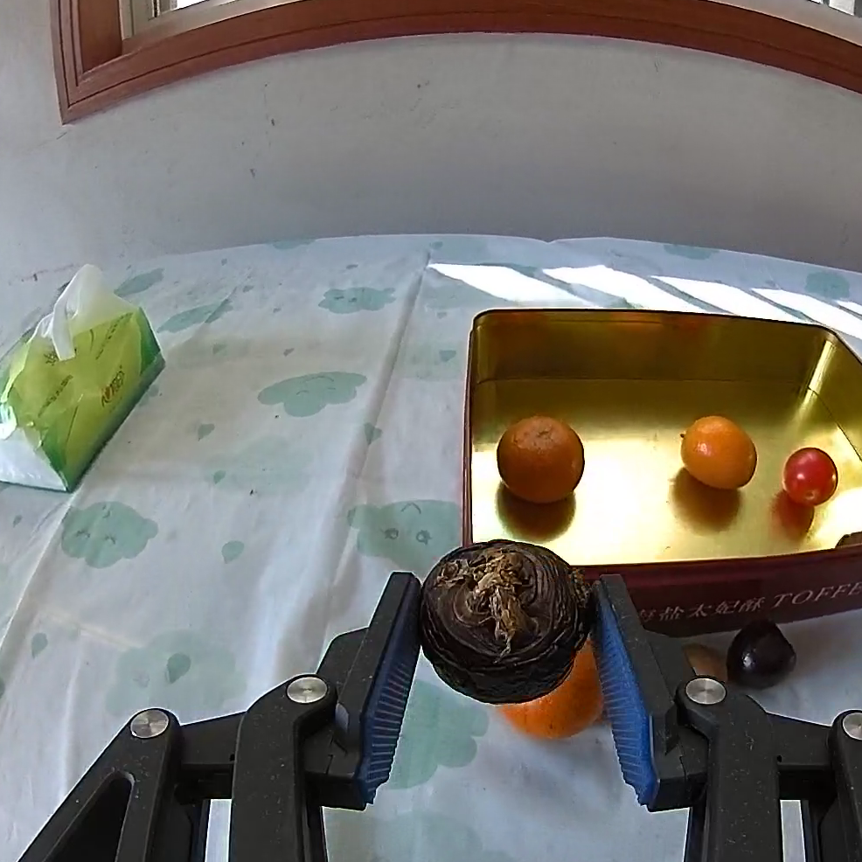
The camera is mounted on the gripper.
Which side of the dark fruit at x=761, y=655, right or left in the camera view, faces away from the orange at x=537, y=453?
right
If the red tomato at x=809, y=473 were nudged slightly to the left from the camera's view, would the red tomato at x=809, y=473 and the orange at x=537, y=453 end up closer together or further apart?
closer together
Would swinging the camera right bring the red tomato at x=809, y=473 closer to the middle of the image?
yes
